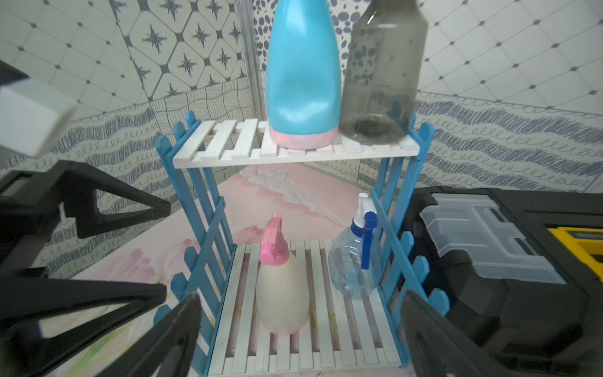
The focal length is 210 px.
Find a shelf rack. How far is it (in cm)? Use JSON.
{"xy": [189, 156], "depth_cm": 22.9}
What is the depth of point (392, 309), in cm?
35.6
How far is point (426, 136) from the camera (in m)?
0.23
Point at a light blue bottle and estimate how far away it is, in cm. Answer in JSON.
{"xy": [302, 72], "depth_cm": 19.6}
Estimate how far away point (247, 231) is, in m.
0.52
